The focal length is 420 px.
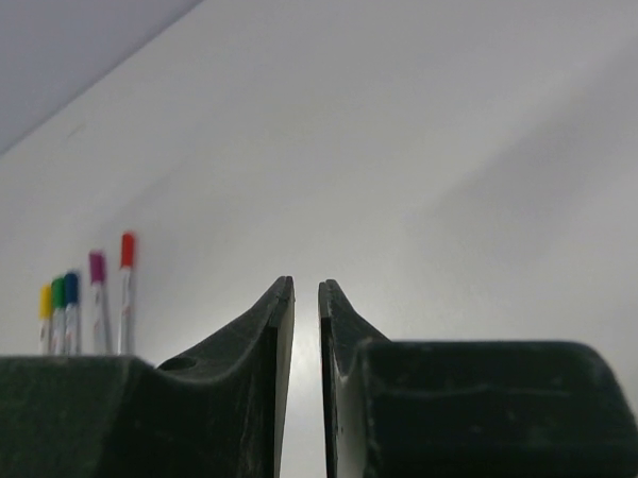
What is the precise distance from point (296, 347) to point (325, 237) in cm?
9.5

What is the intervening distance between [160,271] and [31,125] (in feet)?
1.27

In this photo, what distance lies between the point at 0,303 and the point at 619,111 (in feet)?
2.21

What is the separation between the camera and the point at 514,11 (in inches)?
14.26

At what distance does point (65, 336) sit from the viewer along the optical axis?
0.44 metres

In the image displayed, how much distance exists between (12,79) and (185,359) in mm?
659

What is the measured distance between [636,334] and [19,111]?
2.467 feet

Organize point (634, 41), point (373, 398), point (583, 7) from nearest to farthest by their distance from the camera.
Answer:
point (373, 398)
point (634, 41)
point (583, 7)

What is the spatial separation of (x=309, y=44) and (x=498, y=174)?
0.840ft

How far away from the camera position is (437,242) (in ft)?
1.05

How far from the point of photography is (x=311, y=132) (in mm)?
408

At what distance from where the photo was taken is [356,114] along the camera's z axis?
0.39m

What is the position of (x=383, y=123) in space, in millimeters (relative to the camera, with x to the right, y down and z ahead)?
(58, -104, 377)

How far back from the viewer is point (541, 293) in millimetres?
279

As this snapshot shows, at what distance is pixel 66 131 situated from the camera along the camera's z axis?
58.6cm

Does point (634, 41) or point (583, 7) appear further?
point (583, 7)

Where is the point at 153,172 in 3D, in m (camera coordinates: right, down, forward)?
(-0.191, -0.077, 0.482)

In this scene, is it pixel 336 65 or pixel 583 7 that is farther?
pixel 336 65

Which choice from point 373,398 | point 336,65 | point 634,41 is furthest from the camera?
point 336,65

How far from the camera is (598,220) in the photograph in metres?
0.28

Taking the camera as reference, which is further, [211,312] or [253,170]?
[253,170]

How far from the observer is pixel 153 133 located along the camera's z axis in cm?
50.7

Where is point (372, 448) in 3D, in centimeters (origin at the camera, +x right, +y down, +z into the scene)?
(0.4, 1.7, 3.4)
